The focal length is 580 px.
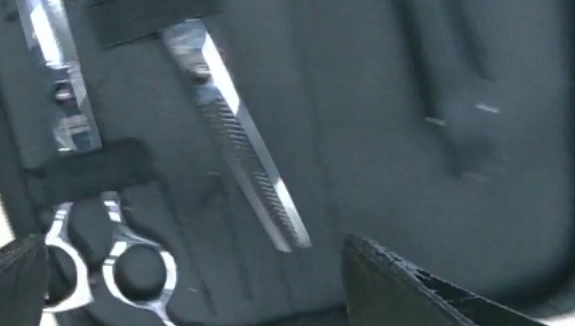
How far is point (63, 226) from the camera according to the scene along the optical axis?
194mm

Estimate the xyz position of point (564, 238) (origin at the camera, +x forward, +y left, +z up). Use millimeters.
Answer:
(207, -91, -25)

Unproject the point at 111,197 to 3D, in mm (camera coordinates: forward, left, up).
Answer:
(195, 61, -12)

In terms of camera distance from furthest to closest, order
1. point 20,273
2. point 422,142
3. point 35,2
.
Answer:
point 422,142 → point 35,2 → point 20,273

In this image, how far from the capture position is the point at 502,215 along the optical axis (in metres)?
0.208

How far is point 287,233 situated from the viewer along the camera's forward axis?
21.0 centimetres

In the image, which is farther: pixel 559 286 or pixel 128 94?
pixel 559 286

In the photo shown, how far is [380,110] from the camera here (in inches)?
7.90

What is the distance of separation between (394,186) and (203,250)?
70mm

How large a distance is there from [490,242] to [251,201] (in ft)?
0.272

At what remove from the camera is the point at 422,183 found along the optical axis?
0.682 feet

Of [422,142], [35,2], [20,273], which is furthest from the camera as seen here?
[422,142]

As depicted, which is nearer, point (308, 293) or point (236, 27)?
point (236, 27)

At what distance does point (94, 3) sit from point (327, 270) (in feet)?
0.405

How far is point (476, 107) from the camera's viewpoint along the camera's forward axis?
0.649ft

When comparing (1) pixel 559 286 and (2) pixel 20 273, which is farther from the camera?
(1) pixel 559 286

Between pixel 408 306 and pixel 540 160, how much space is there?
116mm

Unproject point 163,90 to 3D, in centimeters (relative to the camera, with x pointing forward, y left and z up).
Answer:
(18.9, 4.2, 2.4)

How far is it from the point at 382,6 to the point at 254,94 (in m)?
0.050

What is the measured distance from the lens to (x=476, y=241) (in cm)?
21.1

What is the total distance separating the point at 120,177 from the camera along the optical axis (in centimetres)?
19.4

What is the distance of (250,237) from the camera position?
0.208 m

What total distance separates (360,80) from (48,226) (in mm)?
118
